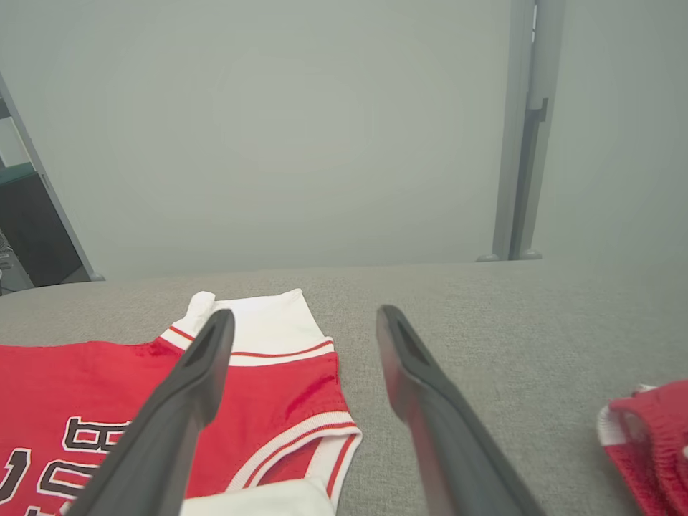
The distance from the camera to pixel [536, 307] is 32.0 cm.
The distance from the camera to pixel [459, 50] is 57.9 cm.
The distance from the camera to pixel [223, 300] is 38.3 cm.
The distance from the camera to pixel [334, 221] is 71.7 cm.
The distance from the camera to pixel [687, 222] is 64.8 cm.
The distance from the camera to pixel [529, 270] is 38.0 cm.
